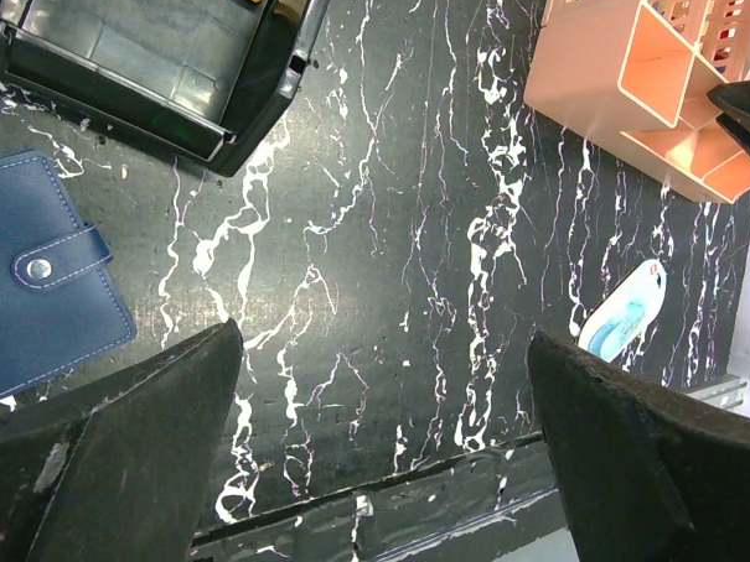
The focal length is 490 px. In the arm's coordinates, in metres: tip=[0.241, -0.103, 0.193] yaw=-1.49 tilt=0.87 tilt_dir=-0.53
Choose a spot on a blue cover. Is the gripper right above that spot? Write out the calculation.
Blue cover: pixel (65, 315)
Going straight down, the gripper lands at: (220, 251)
Offset right in the picture ≈ -0.084 m
Offset up in the picture ≈ -0.022 m
Picture right, in the arm's axes = (cos(yaw), sin(yaw)) = (cos(-1.49), sin(-1.49)) = (0.081, -0.997)
Picture up, in the arm's axes = (-sin(yaw), cos(yaw)) = (0.997, 0.081)
Move = offset right · picture right + offset up · picture up = -0.084 · (0.081, -0.997) + (-0.022) · (0.997, 0.081) = (-0.029, 0.082) m
Goal = tip + move = (0.241, -0.103) + (-0.029, 0.082) = (0.212, -0.021) m
Length of the move = √((-0.029)² + 0.082²) = 0.087 m
Lined up (within 0.02 m)? 0.087 ≥ 0.02, so no
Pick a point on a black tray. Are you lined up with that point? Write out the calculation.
Black tray: pixel (158, 53)
Going straight down, the gripper lands at: (220, 251)
Offset right in the picture ≈ -0.028 m
Offset up in the picture ≈ 0.110 m
Picture right, in the arm's axes = (cos(yaw), sin(yaw)) = (cos(-1.49), sin(-1.49)) = (0.081, -0.997)
Picture up, in the arm's axes = (-sin(yaw), cos(yaw)) = (0.997, 0.081)
Move = offset right · picture right + offset up · picture up = -0.028 · (0.081, -0.997) + 0.110 · (0.997, 0.081) = (0.107, 0.037) m
Goal = tip + move = (0.241, -0.103) + (0.107, 0.037) = (0.348, -0.066) m
Length of the move = √(0.107² + 0.037²) = 0.113 m
Lined up (within 0.02 m)? 0.113 ≥ 0.02, so no
